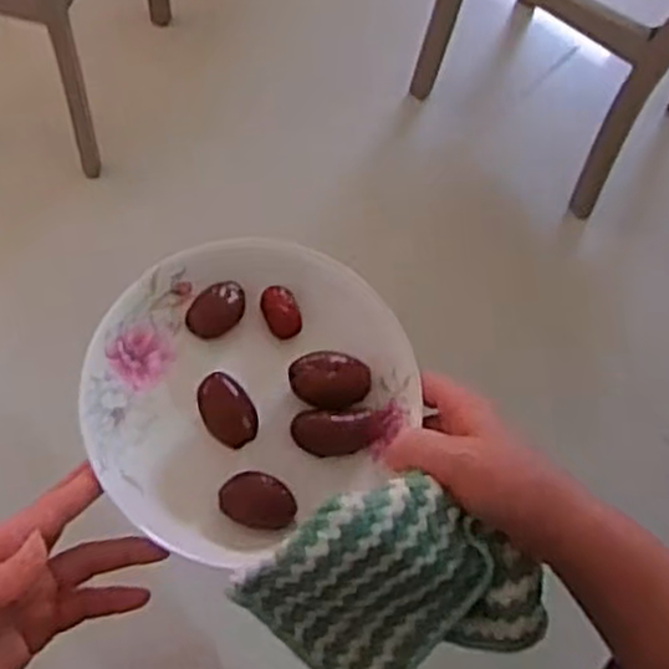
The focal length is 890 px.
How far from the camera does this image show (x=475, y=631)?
456 millimetres

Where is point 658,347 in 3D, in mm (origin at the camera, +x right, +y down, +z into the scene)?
(543, 21, 1529)

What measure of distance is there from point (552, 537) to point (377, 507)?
0.272 feet

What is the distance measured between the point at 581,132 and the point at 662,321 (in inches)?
14.47

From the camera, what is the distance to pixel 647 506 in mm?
1366

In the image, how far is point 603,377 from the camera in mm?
1431

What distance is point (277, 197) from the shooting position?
1.73m

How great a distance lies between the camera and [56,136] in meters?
1.55

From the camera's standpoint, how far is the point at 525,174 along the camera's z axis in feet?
5.42

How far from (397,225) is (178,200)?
16.86 inches

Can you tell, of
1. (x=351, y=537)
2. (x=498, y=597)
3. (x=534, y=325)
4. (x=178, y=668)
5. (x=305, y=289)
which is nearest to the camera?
(x=351, y=537)

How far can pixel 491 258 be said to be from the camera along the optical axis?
1.68m

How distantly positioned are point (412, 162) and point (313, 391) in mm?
1327

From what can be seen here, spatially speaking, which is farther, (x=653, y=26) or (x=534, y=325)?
(x=534, y=325)

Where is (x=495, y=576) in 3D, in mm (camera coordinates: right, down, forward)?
(79, 119, 446)

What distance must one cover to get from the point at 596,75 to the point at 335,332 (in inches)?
55.26

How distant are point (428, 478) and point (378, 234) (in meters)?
1.35

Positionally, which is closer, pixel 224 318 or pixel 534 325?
pixel 224 318

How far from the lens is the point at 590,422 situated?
140.5cm

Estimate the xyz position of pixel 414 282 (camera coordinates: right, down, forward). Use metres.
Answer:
(0.155, -0.101, 1.732)

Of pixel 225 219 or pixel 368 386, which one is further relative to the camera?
pixel 225 219

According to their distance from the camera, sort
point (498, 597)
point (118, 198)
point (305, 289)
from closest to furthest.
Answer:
point (498, 597) < point (305, 289) < point (118, 198)

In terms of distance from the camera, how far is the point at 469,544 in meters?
0.44
